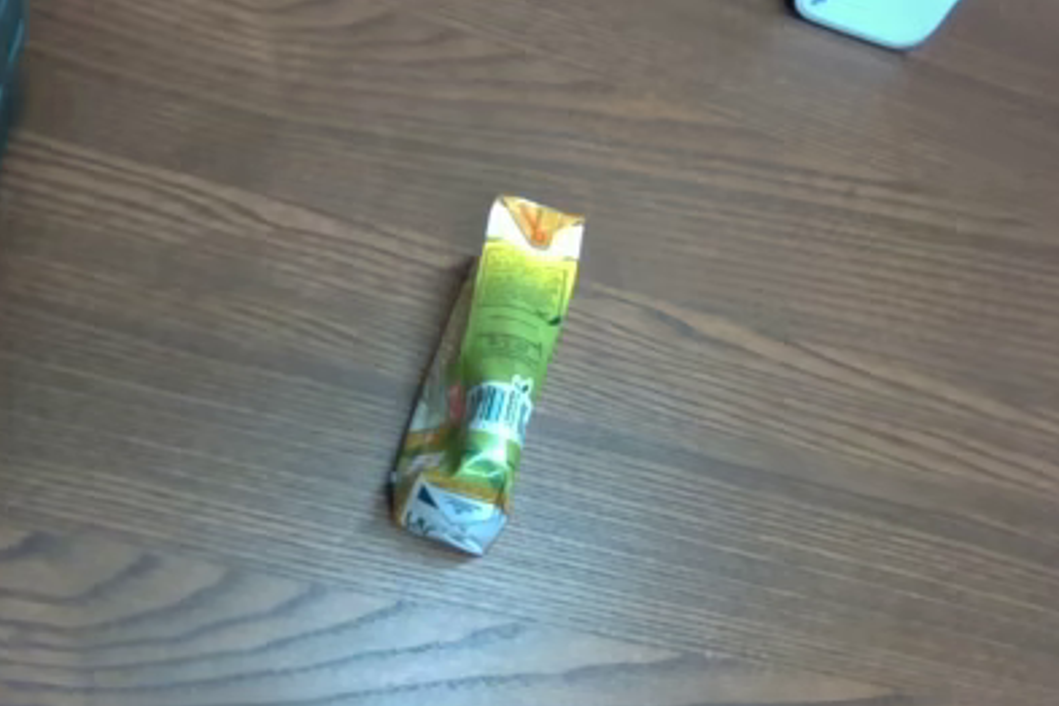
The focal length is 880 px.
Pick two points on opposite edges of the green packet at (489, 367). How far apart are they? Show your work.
Physical span ≈ 13.8 cm
Opposite edges: (437, 540), (539, 205)
Apparent span = √((539 - 437)² + (540 - 205)²) = 350 px
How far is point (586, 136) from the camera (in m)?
0.430
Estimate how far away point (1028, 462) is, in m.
0.447
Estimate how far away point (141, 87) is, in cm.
37.2
